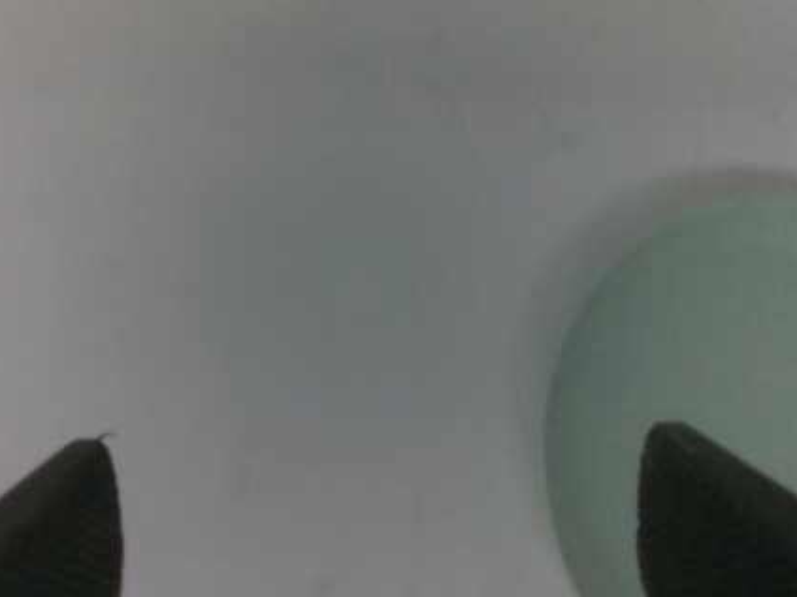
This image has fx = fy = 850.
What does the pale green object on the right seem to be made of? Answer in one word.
Plastic
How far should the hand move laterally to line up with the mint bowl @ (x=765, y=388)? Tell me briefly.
About 14.5 centimeters right.
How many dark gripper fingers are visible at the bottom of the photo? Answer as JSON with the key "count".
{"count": 2}
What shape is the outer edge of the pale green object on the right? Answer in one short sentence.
Its visible edge is curved, as if it is round.
